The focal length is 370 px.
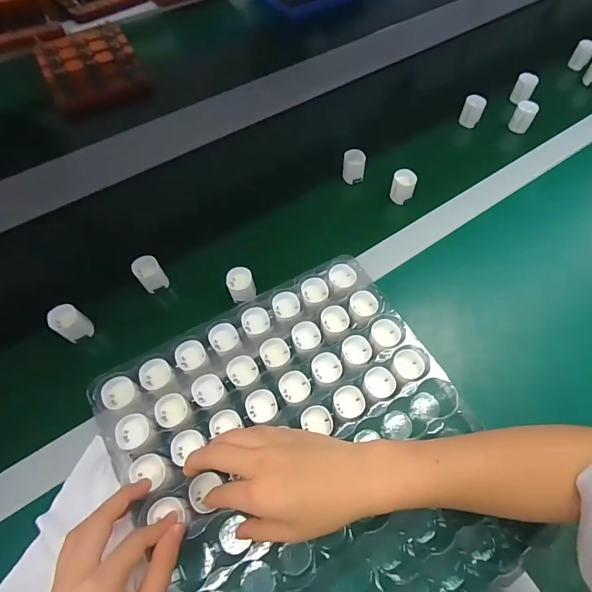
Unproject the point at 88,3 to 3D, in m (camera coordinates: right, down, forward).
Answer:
(-0.383, -0.544, 0.764)

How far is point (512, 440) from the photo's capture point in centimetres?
30.5

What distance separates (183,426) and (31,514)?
0.486 feet

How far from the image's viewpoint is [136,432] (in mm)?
348

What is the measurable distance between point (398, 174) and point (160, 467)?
1.455ft

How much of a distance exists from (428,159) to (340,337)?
43.0 cm

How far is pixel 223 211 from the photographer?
2.040ft

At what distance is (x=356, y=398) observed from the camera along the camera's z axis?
349mm

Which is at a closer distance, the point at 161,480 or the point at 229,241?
the point at 161,480

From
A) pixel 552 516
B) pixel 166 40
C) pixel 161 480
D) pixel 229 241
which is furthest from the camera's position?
pixel 166 40

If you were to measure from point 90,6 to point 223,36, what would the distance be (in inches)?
10.20

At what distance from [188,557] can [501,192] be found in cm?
58.1

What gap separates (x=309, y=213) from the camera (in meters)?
0.67

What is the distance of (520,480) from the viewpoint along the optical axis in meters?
0.27

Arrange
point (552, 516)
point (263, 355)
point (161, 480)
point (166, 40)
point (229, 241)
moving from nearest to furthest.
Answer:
1. point (552, 516)
2. point (161, 480)
3. point (263, 355)
4. point (229, 241)
5. point (166, 40)

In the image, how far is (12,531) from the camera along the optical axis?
12.91 inches

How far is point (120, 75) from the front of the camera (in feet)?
2.16

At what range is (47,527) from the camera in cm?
32.5

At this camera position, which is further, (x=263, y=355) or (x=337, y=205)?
(x=337, y=205)

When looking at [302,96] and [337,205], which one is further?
[302,96]

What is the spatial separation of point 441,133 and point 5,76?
1045 mm

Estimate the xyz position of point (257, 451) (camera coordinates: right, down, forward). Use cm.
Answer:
(-2.8, 11.6, 26.7)

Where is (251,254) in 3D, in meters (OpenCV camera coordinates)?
(-0.073, -0.069, 0.644)
